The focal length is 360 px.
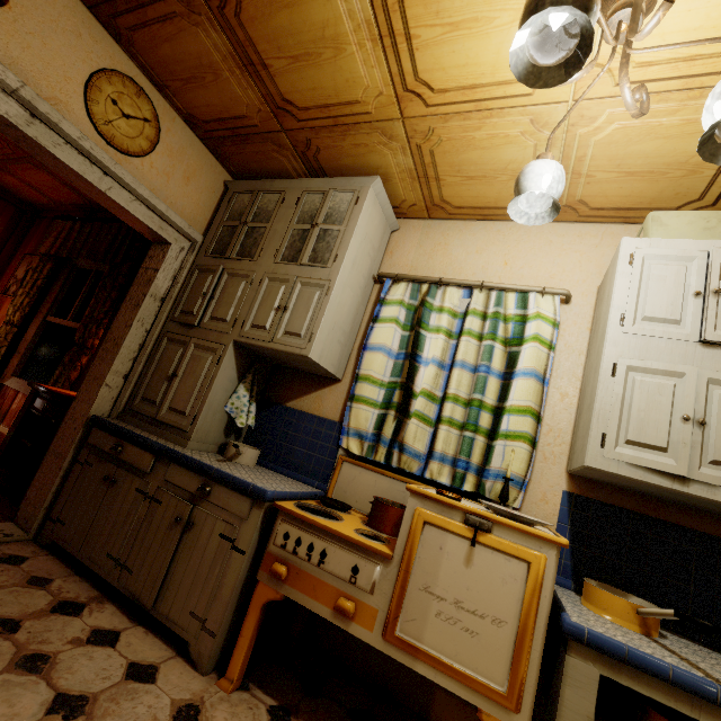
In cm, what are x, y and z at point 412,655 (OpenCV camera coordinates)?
(20, 110, 134)

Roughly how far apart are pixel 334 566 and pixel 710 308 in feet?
6.27

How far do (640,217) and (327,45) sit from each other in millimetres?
2007

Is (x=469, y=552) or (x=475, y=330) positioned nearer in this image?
(x=469, y=552)

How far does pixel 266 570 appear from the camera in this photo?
166 centimetres

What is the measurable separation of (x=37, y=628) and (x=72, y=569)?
1.85 ft

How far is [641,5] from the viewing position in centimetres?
122

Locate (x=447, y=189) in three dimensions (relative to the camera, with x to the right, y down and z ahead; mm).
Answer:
(587, -1148, 2424)

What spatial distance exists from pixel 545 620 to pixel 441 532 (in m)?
0.43

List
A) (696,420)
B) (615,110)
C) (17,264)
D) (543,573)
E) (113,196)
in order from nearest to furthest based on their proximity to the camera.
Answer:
(543,573) → (696,420) → (615,110) → (113,196) → (17,264)

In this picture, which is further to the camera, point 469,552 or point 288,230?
point 288,230

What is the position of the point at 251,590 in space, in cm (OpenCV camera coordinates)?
(-54, 115, 179)

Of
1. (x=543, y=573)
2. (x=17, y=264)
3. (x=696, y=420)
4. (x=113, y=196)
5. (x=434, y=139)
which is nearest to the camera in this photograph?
(x=543, y=573)

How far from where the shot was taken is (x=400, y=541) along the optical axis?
1.50 meters

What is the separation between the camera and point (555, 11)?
0.92 meters

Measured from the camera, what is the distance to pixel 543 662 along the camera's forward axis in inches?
60.9

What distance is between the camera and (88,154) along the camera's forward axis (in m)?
2.10

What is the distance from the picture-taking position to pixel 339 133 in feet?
7.41

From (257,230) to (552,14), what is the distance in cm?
211

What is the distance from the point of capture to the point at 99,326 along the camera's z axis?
353 cm

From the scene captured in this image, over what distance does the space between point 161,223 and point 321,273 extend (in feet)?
4.18

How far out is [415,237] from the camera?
2.76 meters

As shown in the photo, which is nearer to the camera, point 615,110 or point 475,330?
point 615,110
